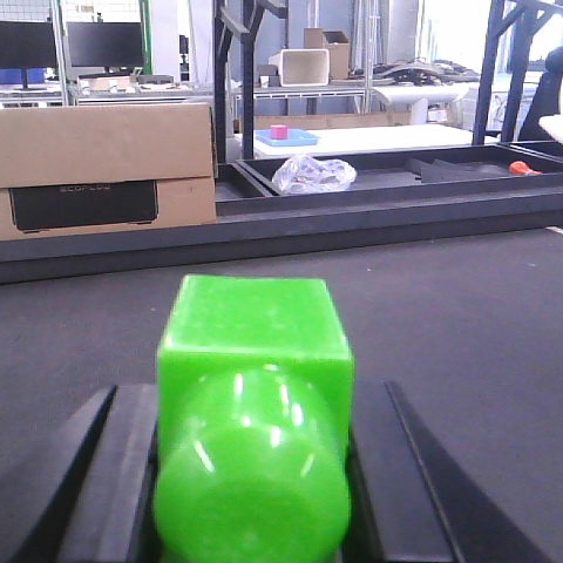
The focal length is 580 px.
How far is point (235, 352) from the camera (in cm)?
8.8
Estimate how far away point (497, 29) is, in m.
2.067
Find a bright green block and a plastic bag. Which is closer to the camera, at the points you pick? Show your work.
Bright green block: at (255, 357), depth ~ 8.8 cm
Plastic bag: at (304, 175), depth ~ 176.1 cm
Depths: 8.8 < 176.1
Closer to the camera: bright green block
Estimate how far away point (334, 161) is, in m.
1.822
